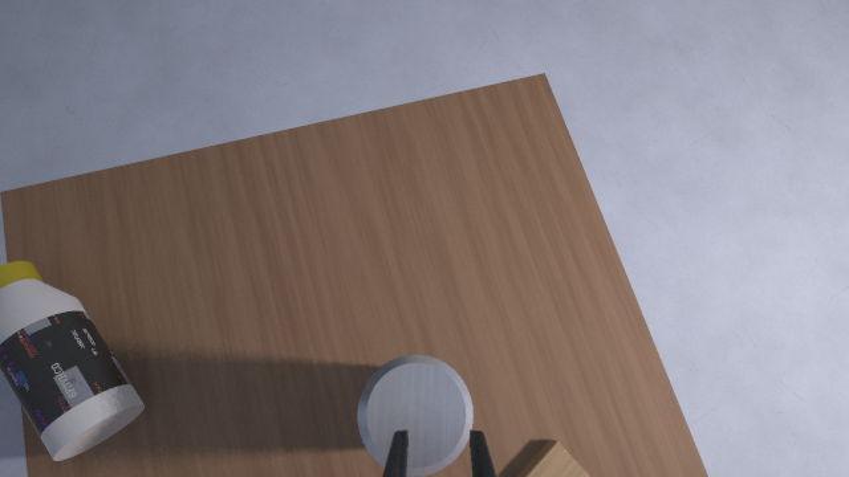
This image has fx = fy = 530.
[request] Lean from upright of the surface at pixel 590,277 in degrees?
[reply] approximately 90°
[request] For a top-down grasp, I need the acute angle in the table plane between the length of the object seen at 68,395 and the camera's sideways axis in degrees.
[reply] approximately 52°
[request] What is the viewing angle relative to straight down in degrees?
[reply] approximately 17°
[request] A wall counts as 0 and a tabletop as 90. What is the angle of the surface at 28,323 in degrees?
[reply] approximately 75°
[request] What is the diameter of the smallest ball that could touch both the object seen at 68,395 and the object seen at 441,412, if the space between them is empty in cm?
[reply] approximately 13.7cm
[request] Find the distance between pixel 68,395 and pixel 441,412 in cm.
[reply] approximately 22.1cm
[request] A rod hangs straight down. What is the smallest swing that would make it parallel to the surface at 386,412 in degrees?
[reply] approximately 90°
